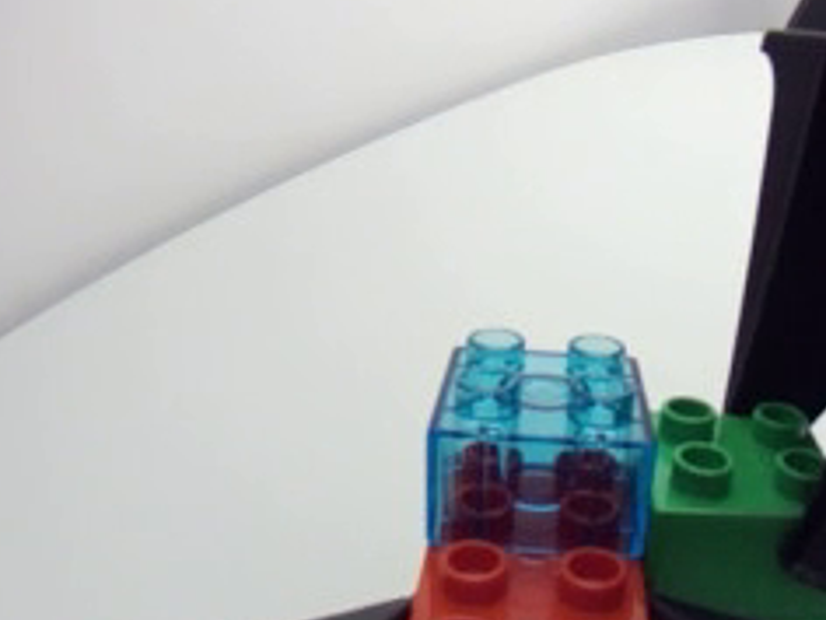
### In the horizontal range covered by the small green brick at (736, 460) and the translucent blue brick at (540, 429), is the small green brick at (736, 460) at the right or left end?
Right.

### If a reach ended at the translucent blue brick at (540, 429) instead of the small green brick at (736, 460), which way must the arm go to fix it, left or right?
Right.

